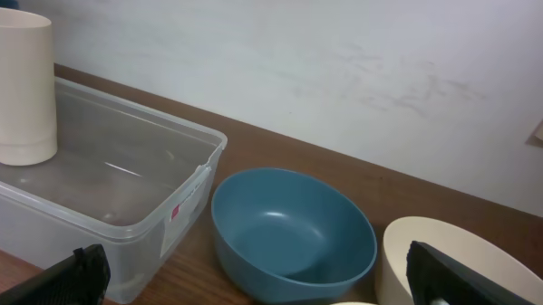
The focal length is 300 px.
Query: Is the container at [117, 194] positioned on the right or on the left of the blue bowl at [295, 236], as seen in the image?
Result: Left
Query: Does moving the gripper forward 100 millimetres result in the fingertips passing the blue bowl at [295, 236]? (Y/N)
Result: N
